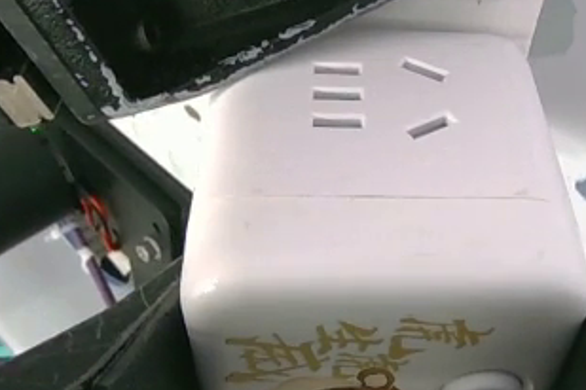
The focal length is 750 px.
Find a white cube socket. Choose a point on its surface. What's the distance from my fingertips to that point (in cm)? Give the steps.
Where the fingertips would meet: at (377, 266), depth ≈ 14.9 cm
White cube socket: at (389, 288), depth ≈ 9.8 cm
Ahead = object depth − fingertip depth = 9.8 − 14.9 = -5.1 cm
Right of the fingertips ≈ 0.2 cm
Down from the fingertips ≈ -0.3 cm
Total distance = √(ahead² + right² + down²) = √((-5.1)² + 0.2² + (-0.3)²) = 5.1 cm
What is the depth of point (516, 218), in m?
0.104
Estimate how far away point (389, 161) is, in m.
0.110
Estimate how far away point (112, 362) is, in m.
0.089
